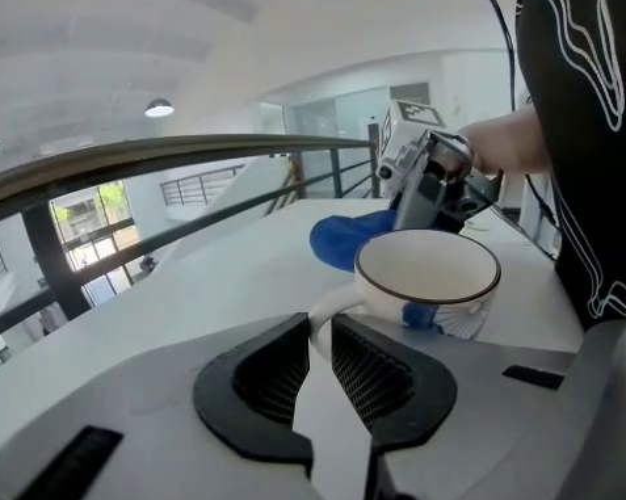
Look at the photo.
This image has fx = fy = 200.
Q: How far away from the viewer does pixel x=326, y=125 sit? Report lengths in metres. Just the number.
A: 4.495
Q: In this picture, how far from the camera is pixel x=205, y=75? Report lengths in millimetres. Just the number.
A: 3084
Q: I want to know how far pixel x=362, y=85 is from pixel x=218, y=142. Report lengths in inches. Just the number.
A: 184.9
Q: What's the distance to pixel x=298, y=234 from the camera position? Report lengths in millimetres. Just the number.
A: 430
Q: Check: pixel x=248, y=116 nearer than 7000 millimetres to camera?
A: Yes.
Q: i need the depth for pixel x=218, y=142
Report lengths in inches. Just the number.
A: 20.4
